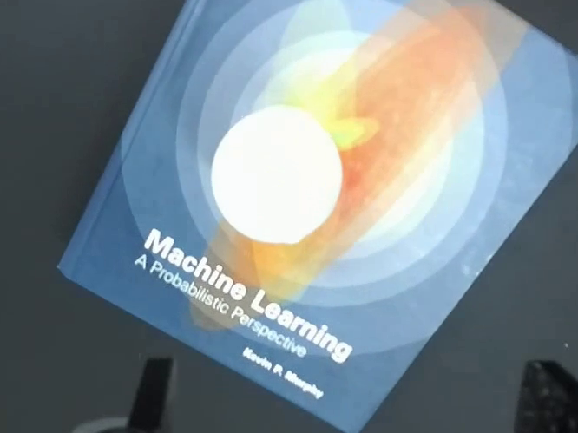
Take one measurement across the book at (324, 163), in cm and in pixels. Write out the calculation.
True size: about 20.7 cm
Edge pixels: (153, 68), (490, 256)
Size in the image = sqrt((490 - 153)^2 + (256 - 68)^2) = 386 px
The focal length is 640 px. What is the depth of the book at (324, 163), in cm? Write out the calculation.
Depth = focal length * true size / size in the image = 640 * 20.7 / 386 = 34.3 cm
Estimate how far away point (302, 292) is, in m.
0.365
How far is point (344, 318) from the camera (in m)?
0.368
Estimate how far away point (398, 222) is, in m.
0.346
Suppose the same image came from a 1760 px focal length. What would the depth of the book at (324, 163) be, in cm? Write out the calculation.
Depth = focal length * true size / size in the image = 1760 * 20.7 / 386 = 94.4 cm
